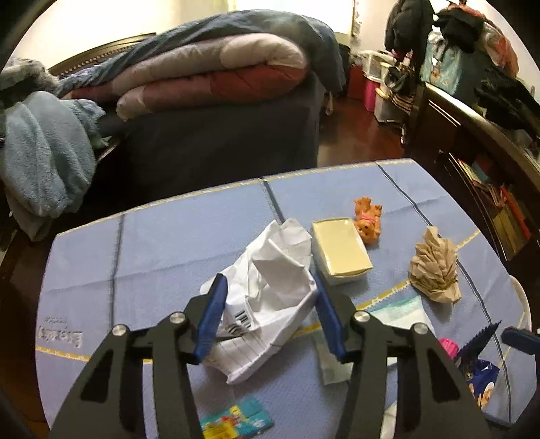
[request] how far the crumpled white paper at pixel (270, 287) from the surface at (243, 331)
Roughly is fine.
[reply] About 3 centimeters.
[request] closer one? the surface at (379, 212) / the surface at (231, 317)
[reply] The surface at (231, 317).
[request] What's the camera depth reading for the crumpled white paper at pixel (270, 287)? Roughly is fine.
[reply] About 11 centimeters.
[request] What's the camera's distance to the surface at (243, 331)? Roughly is fine.
[reply] About 10 centimeters.
[request] Estimate the real-world distance between the surface at (412, 99) and the surface at (379, 212). Roughly is fine.
[reply] About 170 centimeters.
[request] From the camera, how far is the surface at (186, 68)? Roughly is fine.
[reply] About 35 centimeters.
[request] Estimate how far from the lens the surface at (384, 333) is. Roughly is fine.
[reply] About 6 centimeters.
[request] Need depth of the surface at (292, 371) from the camera. Roughly is fine.
[reply] About 11 centimeters.
